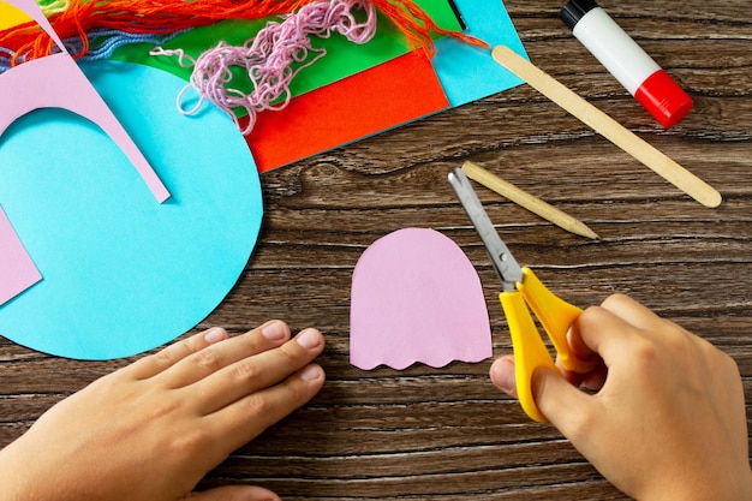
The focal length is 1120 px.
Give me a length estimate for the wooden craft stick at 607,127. Somewhere around 131 mm.
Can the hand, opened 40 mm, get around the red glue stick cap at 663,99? Yes
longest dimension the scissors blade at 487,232 Approximately 53 mm.
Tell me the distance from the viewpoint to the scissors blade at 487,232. Somewhere near 446 mm.
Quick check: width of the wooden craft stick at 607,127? My estimate is 9 mm.
